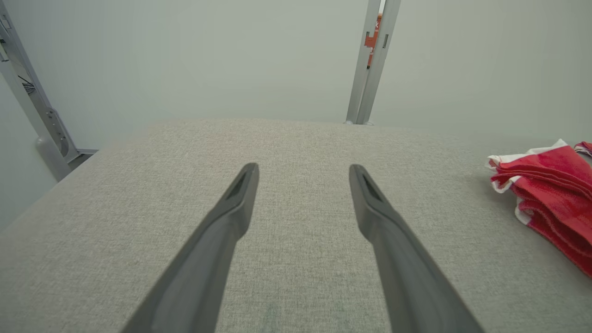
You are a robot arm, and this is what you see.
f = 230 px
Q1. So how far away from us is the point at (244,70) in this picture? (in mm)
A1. 652 millimetres.

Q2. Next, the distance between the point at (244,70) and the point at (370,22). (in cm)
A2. 36.7 centimetres.

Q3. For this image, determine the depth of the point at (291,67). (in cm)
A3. 64.8 centimetres.

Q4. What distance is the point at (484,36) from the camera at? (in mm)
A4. 593 millimetres.

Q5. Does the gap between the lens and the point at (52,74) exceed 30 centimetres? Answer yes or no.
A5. Yes.

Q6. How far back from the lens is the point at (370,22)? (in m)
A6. 0.585 metres.

